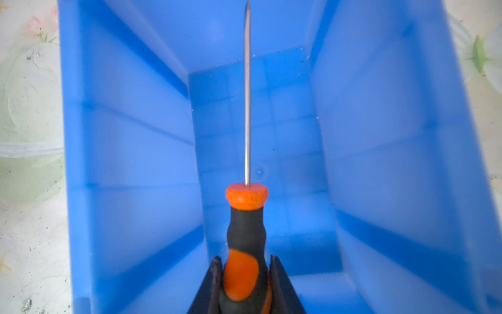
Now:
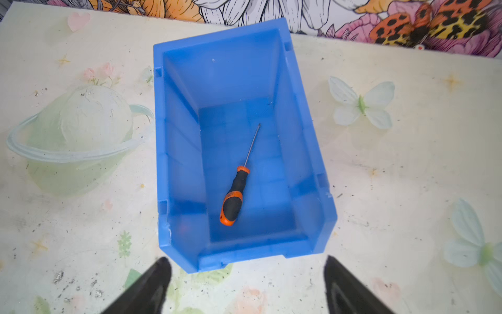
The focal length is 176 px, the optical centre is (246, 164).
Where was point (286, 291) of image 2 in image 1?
out of view
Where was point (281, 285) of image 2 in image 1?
out of view
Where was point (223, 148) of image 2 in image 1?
[227, 139]
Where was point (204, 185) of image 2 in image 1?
[199, 197]
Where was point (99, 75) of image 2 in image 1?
[47, 26]
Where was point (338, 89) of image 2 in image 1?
hidden
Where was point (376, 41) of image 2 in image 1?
out of view
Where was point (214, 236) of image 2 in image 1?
hidden
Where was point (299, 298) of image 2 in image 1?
out of view
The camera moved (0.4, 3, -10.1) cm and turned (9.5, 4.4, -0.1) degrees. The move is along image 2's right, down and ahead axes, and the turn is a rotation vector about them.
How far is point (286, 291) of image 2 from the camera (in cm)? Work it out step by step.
In image 1: out of view, so can't triangulate
Depth by eye ≈ 23.2 cm
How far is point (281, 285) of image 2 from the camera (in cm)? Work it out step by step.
In image 1: out of view, so can't triangulate
Depth by eye ≈ 23.4 cm
